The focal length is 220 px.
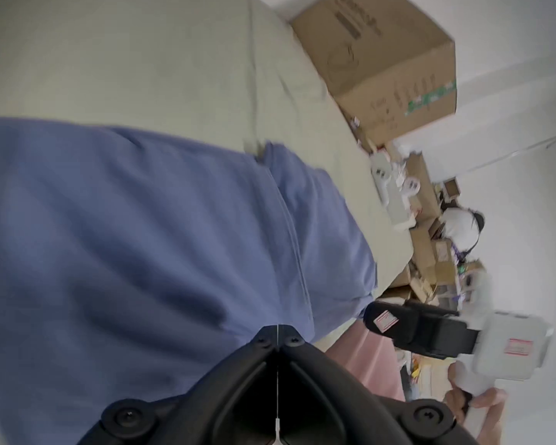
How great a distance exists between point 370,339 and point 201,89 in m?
0.41

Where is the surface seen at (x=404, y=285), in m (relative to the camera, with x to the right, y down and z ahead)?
(0.730, 0.353, 1.087)

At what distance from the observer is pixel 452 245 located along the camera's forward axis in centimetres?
122.6

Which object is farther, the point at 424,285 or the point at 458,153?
the point at 458,153

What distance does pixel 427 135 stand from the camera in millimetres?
1788

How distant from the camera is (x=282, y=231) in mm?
182

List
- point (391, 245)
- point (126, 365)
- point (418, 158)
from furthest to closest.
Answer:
point (418, 158) > point (391, 245) > point (126, 365)

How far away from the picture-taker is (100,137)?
104mm

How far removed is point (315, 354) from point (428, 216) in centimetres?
168.9

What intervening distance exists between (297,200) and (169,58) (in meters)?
0.21

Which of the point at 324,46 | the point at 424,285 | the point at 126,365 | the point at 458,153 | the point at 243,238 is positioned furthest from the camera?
the point at 458,153

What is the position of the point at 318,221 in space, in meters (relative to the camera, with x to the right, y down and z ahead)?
(0.042, -0.001, 0.227)

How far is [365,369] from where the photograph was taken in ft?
0.82

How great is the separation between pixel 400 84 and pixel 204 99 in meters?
0.74

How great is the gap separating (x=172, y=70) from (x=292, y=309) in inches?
10.06

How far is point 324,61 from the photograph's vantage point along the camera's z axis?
0.68 metres

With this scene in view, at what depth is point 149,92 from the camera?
0.15 metres

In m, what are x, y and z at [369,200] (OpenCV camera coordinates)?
(0.229, -0.057, 0.522)

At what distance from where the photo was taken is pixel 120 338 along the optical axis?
8.4cm

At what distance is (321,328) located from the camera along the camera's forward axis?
8.18 inches

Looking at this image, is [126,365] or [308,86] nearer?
[126,365]

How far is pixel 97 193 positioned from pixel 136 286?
5.8 centimetres

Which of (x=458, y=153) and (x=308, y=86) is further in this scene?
(x=458, y=153)
